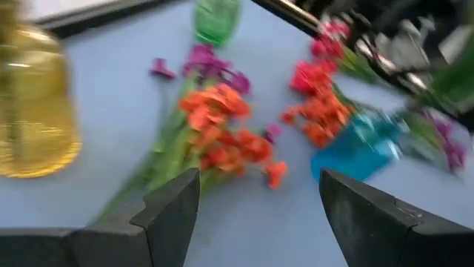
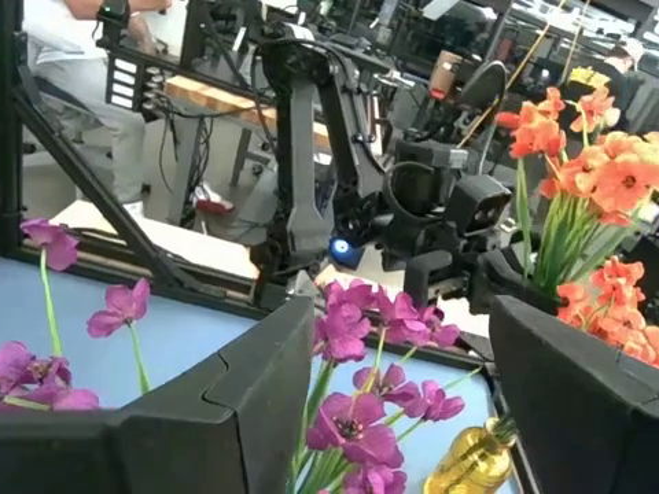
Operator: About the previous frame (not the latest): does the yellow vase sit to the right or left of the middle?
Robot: Left.
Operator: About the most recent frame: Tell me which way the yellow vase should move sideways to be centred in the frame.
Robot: Left.
